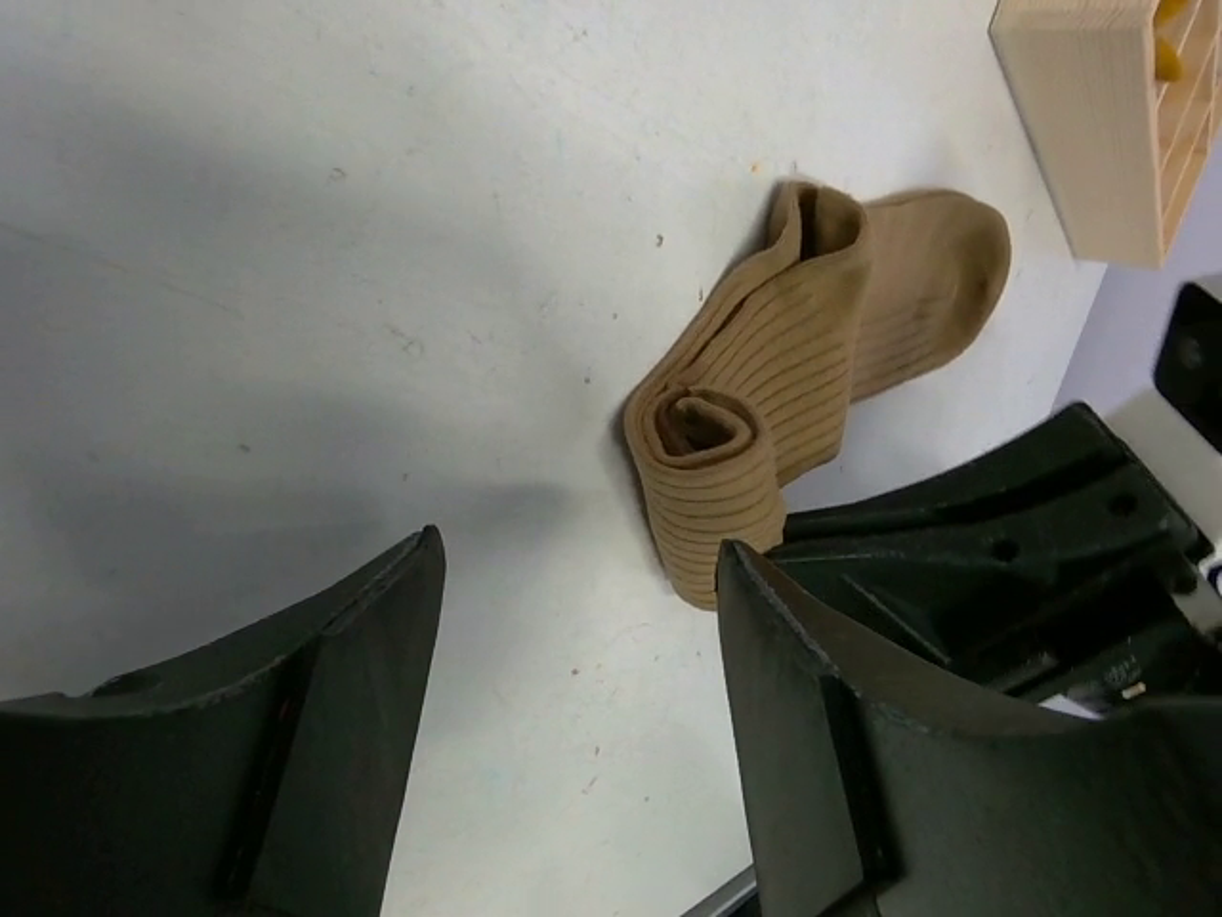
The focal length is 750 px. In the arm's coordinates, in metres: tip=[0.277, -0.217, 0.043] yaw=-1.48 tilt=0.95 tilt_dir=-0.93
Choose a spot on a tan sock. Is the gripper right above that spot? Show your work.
Tan sock: at (860, 297)
Going straight down, the gripper lands at: (467, 498)
Offset right in the picture ≈ 0.131 m
Offset up in the picture ≈ 0.029 m
Picture right, in the arm's axes = (cos(yaw), sin(yaw)) = (cos(-1.48), sin(-1.48)) = (0.091, -0.996)
Picture up, in the arm's axes = (-sin(yaw), cos(yaw)) = (0.996, 0.091)
Move = offset right * picture right + offset up * picture up = 0.131 * (0.091, -0.996) + 0.029 * (0.996, 0.091) = (0.041, -0.128) m
New position = tip + move = (0.277, -0.217) + (0.041, -0.128) = (0.318, -0.345) m
Length of the move = sqrt(0.041^2 + (-0.128)^2) = 0.134 m
Lined up (within 0.02 m)? 0.134 >= 0.02, so no
